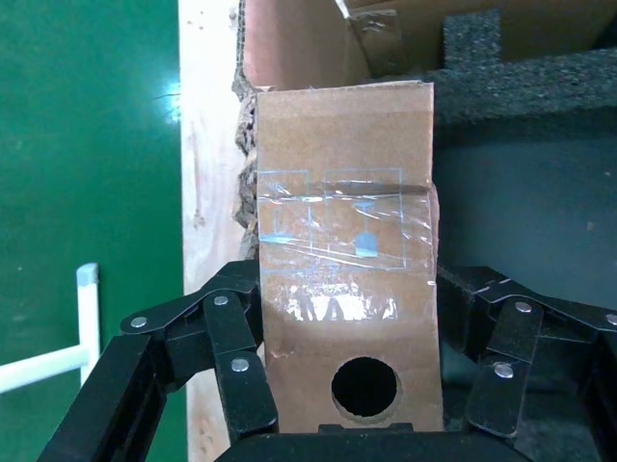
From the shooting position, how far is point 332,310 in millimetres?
131

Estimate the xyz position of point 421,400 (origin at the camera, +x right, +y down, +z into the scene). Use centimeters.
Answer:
(3.5, 5.3, 12.8)

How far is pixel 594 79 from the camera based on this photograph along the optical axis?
0.288 metres

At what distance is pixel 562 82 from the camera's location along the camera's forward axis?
0.967 feet

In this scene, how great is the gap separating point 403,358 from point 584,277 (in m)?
0.333

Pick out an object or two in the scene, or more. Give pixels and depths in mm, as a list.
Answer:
- taped box (347, 173): 130 mm

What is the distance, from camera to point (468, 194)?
0.402 meters

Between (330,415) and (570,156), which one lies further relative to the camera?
(570,156)

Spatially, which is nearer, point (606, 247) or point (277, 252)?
point (277, 252)

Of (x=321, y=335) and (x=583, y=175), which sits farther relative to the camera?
(x=583, y=175)

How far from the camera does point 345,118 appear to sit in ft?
0.422

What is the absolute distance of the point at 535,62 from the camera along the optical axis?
301 millimetres

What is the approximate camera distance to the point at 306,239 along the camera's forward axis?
0.132 metres

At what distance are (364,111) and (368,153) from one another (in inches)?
0.51

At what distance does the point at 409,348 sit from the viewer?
129 mm

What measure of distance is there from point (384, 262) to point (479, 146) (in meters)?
0.312

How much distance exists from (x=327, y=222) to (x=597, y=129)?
0.324 meters

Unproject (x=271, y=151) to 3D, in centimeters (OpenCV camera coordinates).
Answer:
(-1.2, -2.5, 13.3)
